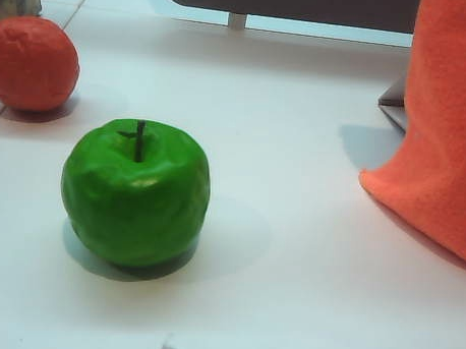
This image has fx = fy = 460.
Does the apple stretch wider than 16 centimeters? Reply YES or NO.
NO

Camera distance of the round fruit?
34.1 centimeters

